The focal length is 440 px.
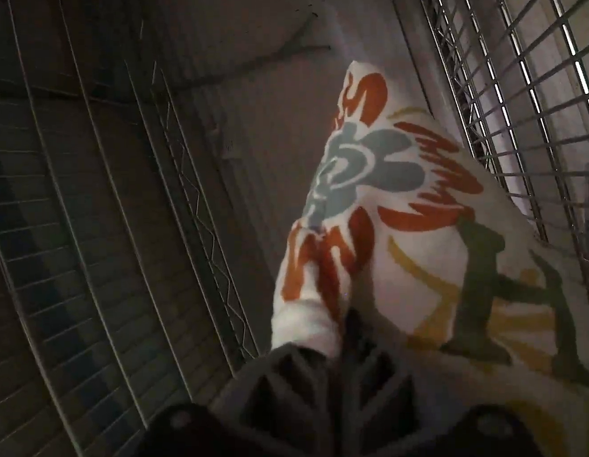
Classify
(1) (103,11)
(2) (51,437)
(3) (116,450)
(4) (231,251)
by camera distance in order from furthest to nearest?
(4) (231,251), (1) (103,11), (3) (116,450), (2) (51,437)

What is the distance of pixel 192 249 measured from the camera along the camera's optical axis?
0.527 meters

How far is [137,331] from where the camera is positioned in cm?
39.4

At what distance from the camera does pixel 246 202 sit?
27.72 inches

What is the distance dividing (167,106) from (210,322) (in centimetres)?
28.8

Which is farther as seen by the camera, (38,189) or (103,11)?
(103,11)

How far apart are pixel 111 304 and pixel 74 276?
0.143 feet

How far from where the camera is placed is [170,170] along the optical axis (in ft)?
1.764

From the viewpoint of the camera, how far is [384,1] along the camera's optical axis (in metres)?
0.621

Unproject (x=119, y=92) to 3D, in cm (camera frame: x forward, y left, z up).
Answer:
(48.6, 19.8, 15.1)

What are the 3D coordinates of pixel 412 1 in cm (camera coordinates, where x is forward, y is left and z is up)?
(61.3, -17.4, 34.0)

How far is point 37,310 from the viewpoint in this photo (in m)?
0.299

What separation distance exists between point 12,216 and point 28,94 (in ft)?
0.370

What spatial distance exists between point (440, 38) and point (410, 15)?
65mm

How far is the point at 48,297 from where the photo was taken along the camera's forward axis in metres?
0.313

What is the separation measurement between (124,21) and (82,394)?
0.443 metres

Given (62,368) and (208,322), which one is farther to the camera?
(208,322)

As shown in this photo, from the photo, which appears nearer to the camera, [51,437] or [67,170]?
[51,437]

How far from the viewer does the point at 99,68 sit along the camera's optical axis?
46.0 centimetres

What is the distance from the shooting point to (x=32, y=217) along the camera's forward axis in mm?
321

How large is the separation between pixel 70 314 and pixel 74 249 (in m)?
0.055

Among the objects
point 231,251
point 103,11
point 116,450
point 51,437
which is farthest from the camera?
point 231,251

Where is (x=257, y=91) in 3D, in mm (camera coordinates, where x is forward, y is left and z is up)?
(671, 59, 212)
